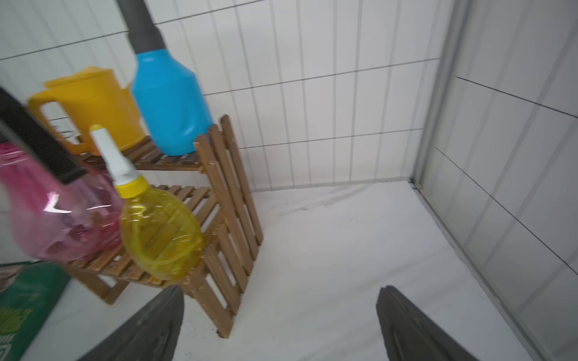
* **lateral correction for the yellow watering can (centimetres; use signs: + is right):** -30.6
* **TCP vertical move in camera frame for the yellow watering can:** up
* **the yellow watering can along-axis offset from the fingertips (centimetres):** 27.8
